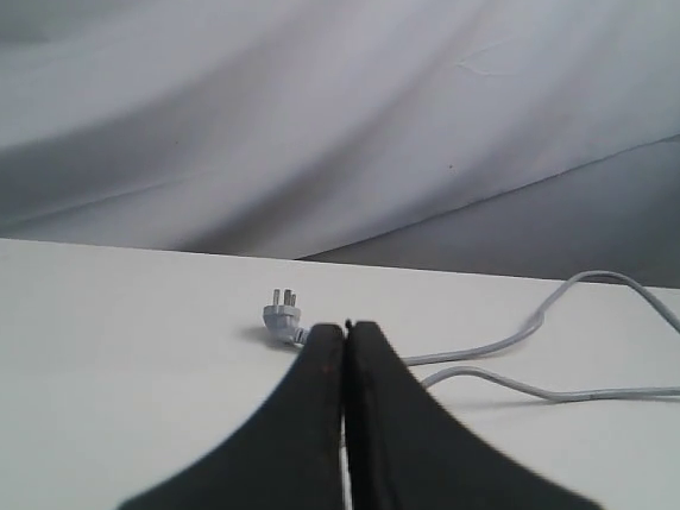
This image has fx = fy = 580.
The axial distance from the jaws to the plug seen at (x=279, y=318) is 37 cm.
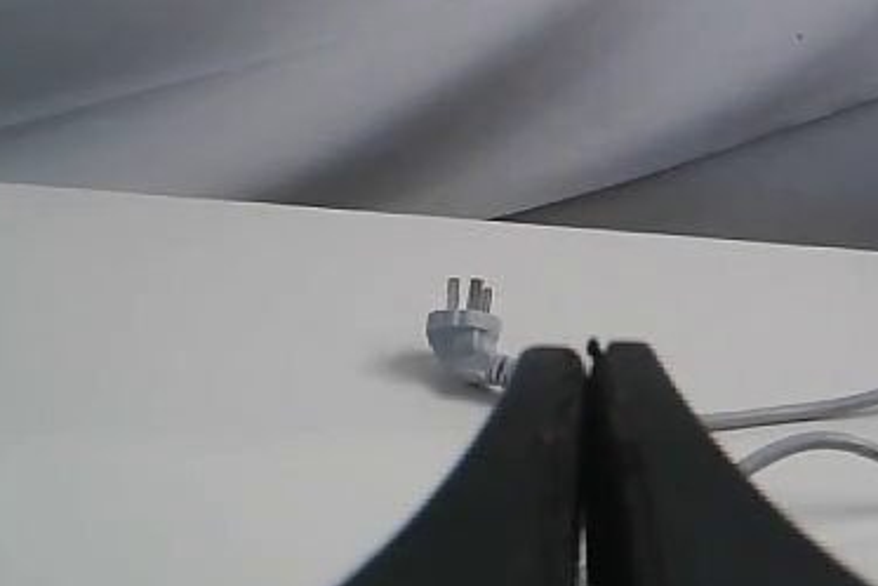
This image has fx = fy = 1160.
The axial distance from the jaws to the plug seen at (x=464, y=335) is 37 cm.
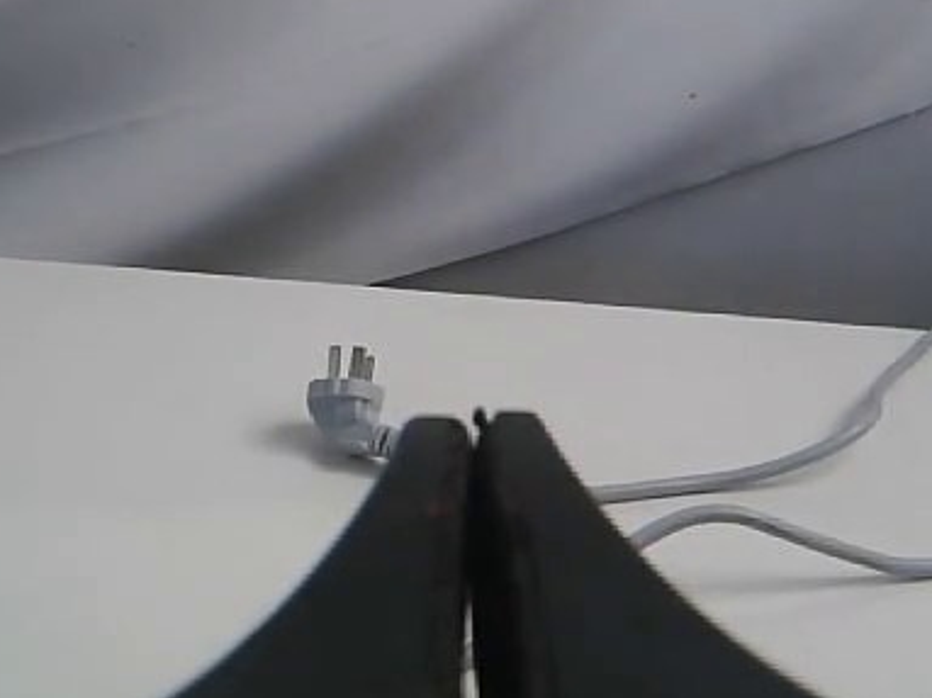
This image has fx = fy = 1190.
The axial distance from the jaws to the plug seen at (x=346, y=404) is 37 cm.
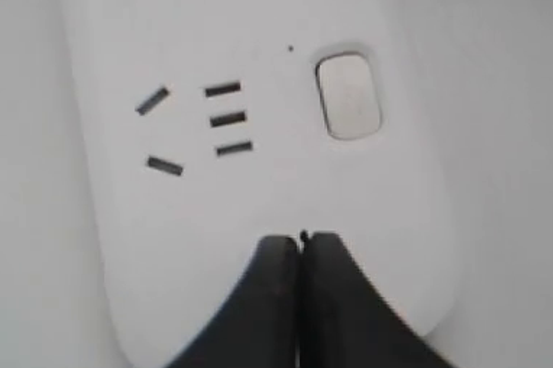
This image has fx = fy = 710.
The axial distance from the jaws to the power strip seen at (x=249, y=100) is 4 cm.
